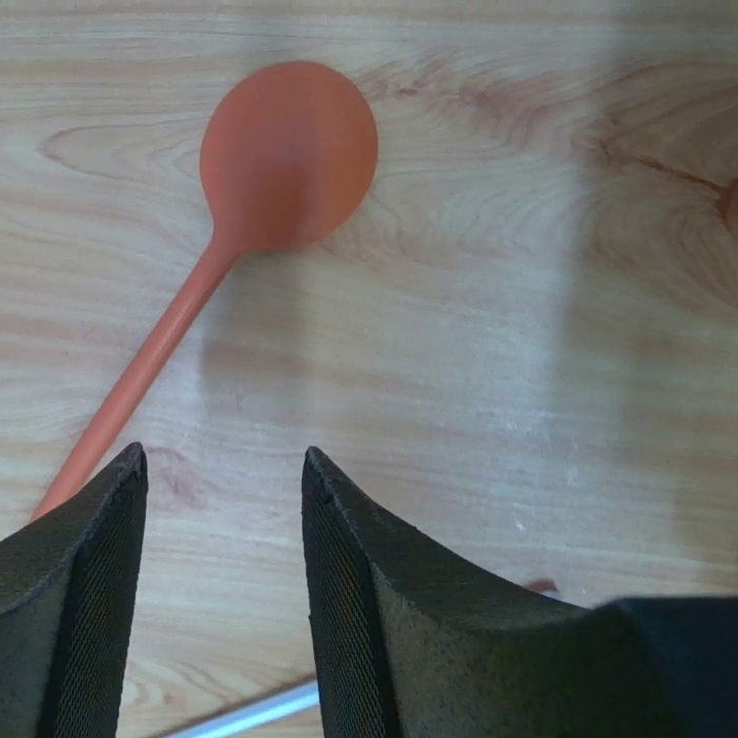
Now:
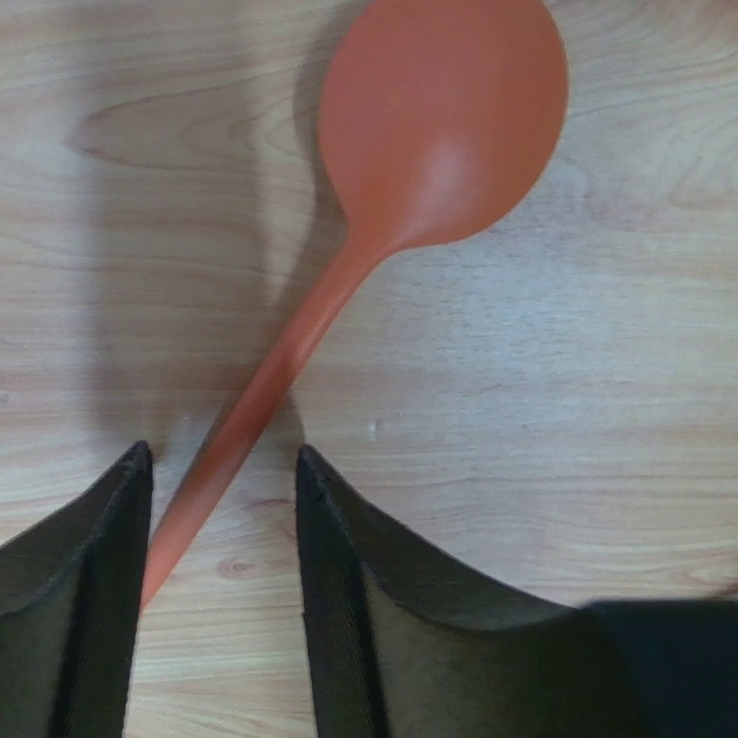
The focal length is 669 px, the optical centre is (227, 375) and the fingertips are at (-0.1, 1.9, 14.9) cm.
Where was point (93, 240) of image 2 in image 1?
[48, 221]
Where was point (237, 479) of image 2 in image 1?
[127, 425]
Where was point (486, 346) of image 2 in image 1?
[323, 342]
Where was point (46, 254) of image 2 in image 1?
[15, 226]
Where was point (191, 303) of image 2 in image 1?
[109, 276]
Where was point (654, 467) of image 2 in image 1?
[456, 466]
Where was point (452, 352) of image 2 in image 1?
[297, 343]
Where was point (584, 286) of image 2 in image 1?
[397, 304]
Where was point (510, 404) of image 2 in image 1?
[342, 393]
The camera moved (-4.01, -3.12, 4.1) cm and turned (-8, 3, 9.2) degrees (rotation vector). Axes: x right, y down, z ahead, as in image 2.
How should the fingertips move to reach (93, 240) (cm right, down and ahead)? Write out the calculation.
In image 1: (48, 221)
Lens distortion: small
Without the rotation = (48, 221) rotated by (8, -3, -9.2) degrees = (-30, 152)
Shift in x = -30 - 93 = -123 px
Pixels from centre = -30 - 227 = -257 px
Depth = (focal length * move right - pixels from centre * move ahead) / shift = (669 * (-4.01) - (-257) * 4.1) / (-123) = (-2682.69 - (-1053.7)) / (-123) = -1628.99 / (-123) = 13.2 cm
Right of the camera = (x - centre x) * depth / focal length = (93 - 227) * 13.2 / 669 = -2.6 cm
Down from the camera = (y - centre y) * depth / focal length = (240 - 375) * 13.2 / 669 = -2.7 cm
Offset = (right, down, depth) - fingertips = (-2.6, -2.7, 13.2) - (-0.1, 1.9, 14.9) = (-2.5, -4.6, -1.7) cm
If I closed now, would that point be between the fingertips? no
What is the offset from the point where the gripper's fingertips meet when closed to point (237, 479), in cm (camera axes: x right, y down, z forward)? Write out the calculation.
In image 1: (127, 425)
Lens distortion: small
Without the rotation = (127, 425) rotated by (8, -3, -9.2) degrees = (93, 350)
Shift in x = 93 - 237 = -144 px
Pixels from centre = 93 - 227 = -134 px
Depth = (focal length * move right - pixels from centre * move ahead) / shift = (669 * (-4.01) - (-134) * 4.1) / (-144) = (-2682.69 - (-549.4)) / (-144) = -2133.29 / (-144) = 14.8 cm
Right of the camera = (x - centre x) * depth / focal length = (237 - 227) * 14.8 / 669 = 0.2 cm
Down from the camera = (y - centre y) * depth / focal length = (479 - 375) * 14.8 / 669 = 2.3 cm
Offset = (right, down, depth) - fingertips = (0.2, 2.3, 14.8) - (-0.1, 1.9, 14.9) = (0.3, 0.4, -0.1) cm
If I closed now, would that point be between the fingertips? yes
